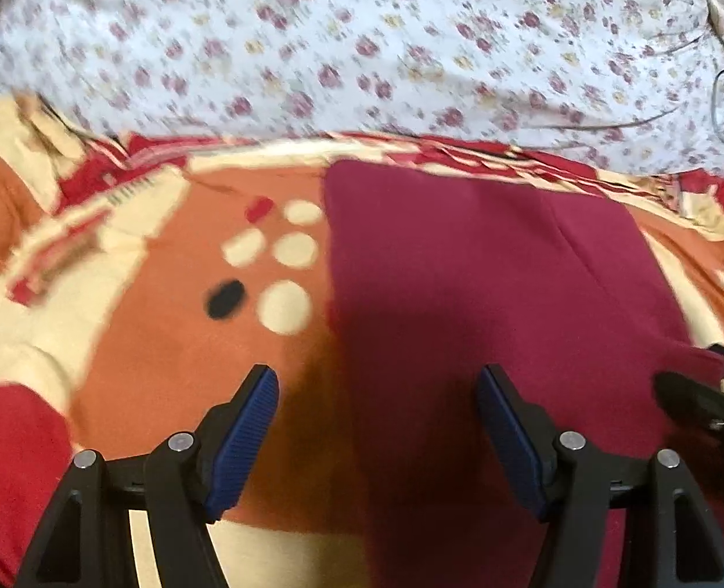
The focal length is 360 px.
Which is farther away in this picture, pixel (x=166, y=318) or the dark red garment at (x=472, y=304)? Answer in a sentence.
Answer:
Out of pixel (x=166, y=318) and the dark red garment at (x=472, y=304), the one further from the camera is pixel (x=166, y=318).
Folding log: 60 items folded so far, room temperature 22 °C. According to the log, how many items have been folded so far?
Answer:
The log says 60 items have been folded so far.
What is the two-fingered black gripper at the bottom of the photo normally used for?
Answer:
It is used to grasp and move objects.
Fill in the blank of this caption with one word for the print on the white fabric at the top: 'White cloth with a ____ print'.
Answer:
Floral
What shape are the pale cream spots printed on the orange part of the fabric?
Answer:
Round or oval
